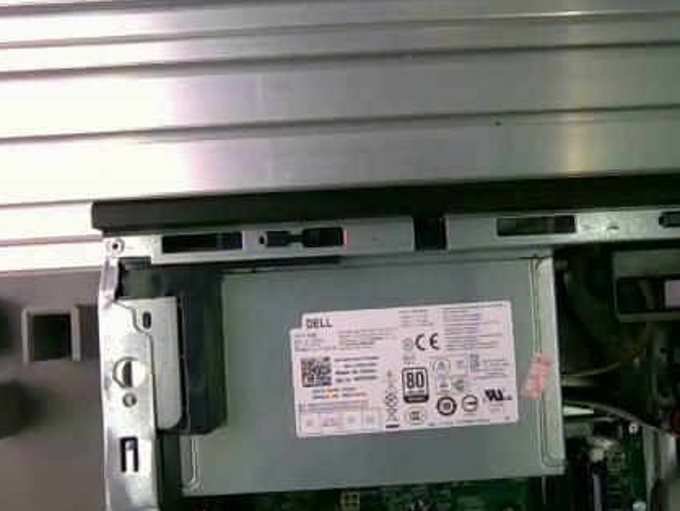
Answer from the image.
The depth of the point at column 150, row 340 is 21 cm.
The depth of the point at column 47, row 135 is 39 cm.
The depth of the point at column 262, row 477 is 22 cm.
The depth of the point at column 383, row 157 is 39 cm.
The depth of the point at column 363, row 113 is 39 cm.
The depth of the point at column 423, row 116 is 39 cm.
